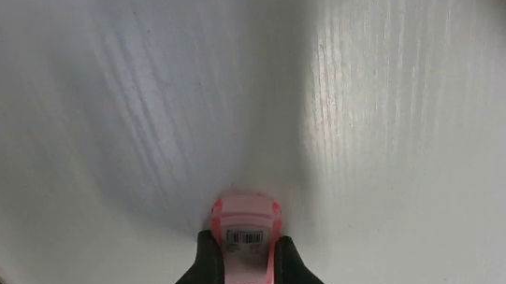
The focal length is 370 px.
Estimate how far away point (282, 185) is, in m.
0.133
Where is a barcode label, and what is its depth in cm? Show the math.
Location: (249, 245)
Endpoints: (222, 243), (268, 243)
Apparent span = 268 − 222 = 46 px
Physical span ≈ 1.7 cm
Distance from the camera = focal length × physical span ÷ apparent span = 370 × 1.7 ÷ 46 = 13.7 cm
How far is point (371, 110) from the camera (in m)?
0.118
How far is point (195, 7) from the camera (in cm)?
10.0
